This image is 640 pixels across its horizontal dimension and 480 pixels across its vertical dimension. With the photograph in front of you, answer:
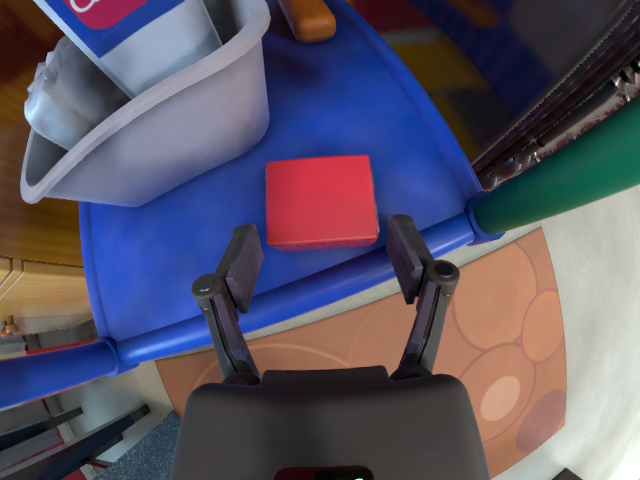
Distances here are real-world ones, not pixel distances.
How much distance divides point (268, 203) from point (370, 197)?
56 millimetres

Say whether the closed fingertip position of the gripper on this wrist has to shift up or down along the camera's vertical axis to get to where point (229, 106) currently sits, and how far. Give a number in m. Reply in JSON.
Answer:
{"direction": "up", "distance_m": 0.070}

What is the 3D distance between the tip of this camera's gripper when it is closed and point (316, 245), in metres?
0.008

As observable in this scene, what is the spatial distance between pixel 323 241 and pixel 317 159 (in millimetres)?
47

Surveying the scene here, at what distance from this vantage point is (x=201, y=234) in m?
0.17

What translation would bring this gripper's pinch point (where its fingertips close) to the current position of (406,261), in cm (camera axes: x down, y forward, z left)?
(0.6, -2.8, -3.6)

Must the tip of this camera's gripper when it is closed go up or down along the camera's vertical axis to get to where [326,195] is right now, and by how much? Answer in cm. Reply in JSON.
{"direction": "up", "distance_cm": 2.7}

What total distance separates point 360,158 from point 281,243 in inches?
2.56

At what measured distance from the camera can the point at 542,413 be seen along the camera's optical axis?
48.5 centimetres

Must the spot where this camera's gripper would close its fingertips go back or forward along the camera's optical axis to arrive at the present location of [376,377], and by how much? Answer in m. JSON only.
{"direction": "back", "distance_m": 0.081}

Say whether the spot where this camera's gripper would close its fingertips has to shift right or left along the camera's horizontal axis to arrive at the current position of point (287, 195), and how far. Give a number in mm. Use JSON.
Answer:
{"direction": "left", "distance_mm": 20}

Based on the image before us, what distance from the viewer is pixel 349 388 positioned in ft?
0.17

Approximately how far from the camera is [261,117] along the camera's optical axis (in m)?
0.15

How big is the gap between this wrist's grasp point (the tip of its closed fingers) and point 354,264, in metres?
0.03

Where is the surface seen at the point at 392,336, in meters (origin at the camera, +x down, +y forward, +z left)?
(0.230, 0.563, -0.173)

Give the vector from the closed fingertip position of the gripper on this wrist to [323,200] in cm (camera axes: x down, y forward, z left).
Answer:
(-2.4, 0.0, 0.0)

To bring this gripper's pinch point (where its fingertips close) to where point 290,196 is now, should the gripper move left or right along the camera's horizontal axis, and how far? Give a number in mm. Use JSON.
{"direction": "left", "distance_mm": 18}

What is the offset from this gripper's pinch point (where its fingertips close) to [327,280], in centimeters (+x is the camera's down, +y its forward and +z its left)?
(2.2, 1.9, -0.3)

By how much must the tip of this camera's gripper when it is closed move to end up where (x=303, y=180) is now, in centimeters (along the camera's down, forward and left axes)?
(-3.6, 0.2, 1.1)

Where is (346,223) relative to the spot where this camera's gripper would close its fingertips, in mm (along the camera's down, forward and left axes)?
(-12, -2, -12)
